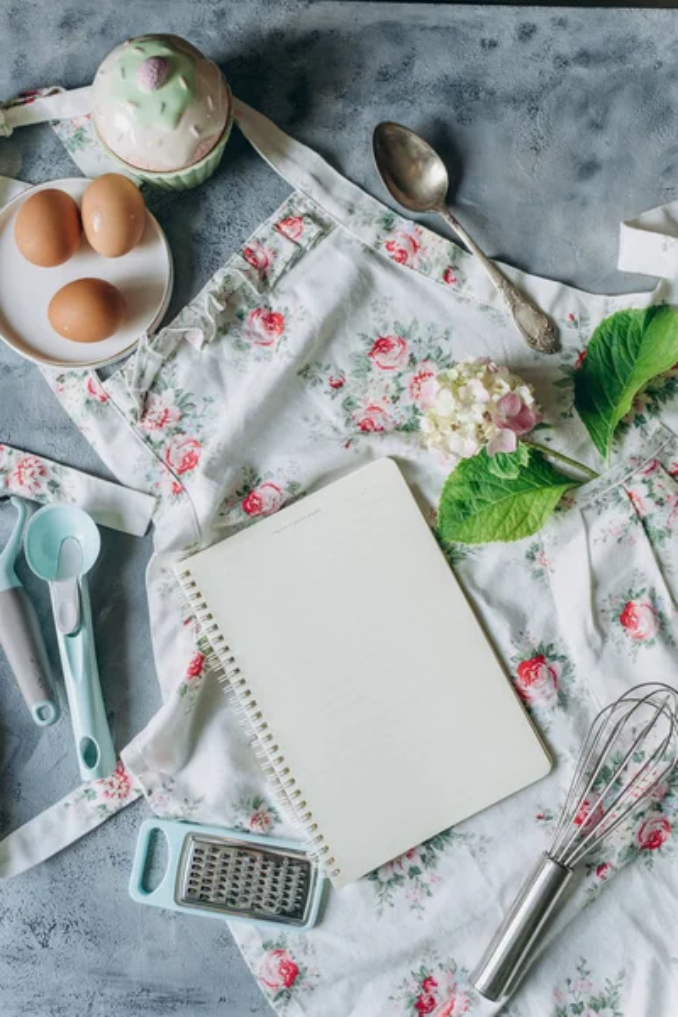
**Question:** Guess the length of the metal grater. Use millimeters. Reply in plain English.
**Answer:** The physical length of the metal grater comes to roughly 114mm.

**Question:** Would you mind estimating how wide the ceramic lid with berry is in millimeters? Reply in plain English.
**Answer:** A gripper closing on the ceramic lid with berry needs an opening of about 80mm.

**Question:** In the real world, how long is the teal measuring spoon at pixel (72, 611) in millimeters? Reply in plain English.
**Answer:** The object referred to as the teal measuring spoon at pixel (72, 611) is roughly 166mm long.

